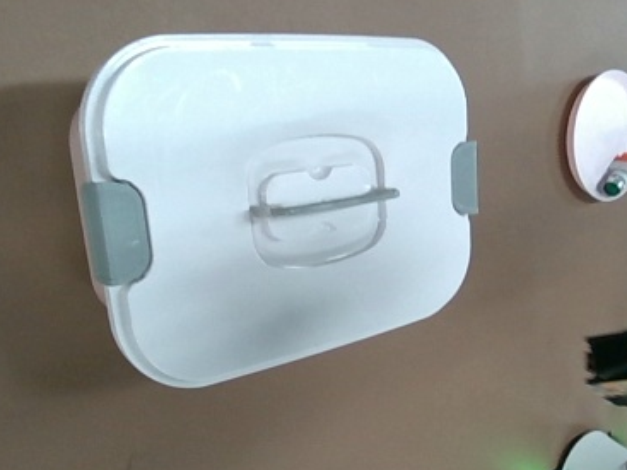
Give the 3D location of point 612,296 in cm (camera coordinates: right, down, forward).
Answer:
(47.3, 9.7, 101.4)

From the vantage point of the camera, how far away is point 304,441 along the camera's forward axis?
0.71 metres

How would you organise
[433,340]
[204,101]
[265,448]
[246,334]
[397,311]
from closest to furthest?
[204,101] → [246,334] → [397,311] → [265,448] → [433,340]

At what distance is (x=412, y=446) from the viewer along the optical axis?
0.80 meters

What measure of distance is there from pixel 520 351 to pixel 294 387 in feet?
1.21

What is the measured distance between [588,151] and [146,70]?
705 millimetres

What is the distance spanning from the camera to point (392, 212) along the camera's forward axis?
0.55 m

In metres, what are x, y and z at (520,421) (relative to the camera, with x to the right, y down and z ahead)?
(0.296, 0.267, 0.917)

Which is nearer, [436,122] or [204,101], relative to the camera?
[204,101]

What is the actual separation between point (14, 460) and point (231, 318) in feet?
0.79

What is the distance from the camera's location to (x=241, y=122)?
1.514 ft

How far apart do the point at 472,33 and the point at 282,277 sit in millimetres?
448

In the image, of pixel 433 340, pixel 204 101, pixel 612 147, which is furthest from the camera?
pixel 612 147

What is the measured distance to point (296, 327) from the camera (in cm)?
50.4

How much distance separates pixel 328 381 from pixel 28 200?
35.6cm

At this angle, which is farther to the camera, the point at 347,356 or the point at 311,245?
the point at 347,356

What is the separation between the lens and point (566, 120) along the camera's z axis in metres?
0.90

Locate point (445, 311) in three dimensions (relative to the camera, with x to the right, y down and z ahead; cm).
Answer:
(16.3, 9.5, 80.8)

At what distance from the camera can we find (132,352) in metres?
0.44

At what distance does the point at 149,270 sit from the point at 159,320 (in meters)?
0.03

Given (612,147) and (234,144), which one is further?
(612,147)

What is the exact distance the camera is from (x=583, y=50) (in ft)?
2.97

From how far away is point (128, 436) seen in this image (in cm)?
60.1
